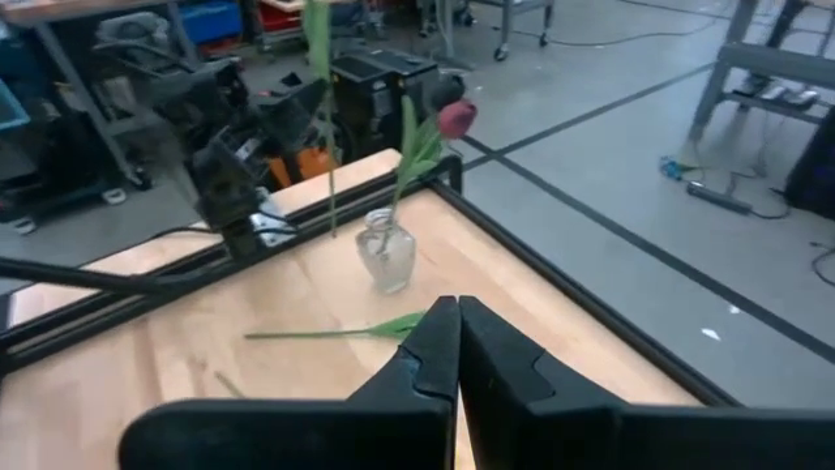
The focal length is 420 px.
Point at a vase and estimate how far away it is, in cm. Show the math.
Position in the image: (384, 240)
Endpoints: (362, 262), (413, 236)
Size in pixels = √((413 - 362)² + (262 - 236)²) = 57 px
Actual size ≈ 8.1 cm
Depth = focal length · actual size / size in pixels = 420 · 8.1 / 57 = 59.7 cm
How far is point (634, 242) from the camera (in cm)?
193.0
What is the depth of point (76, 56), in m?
2.150
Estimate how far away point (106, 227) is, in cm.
221.1
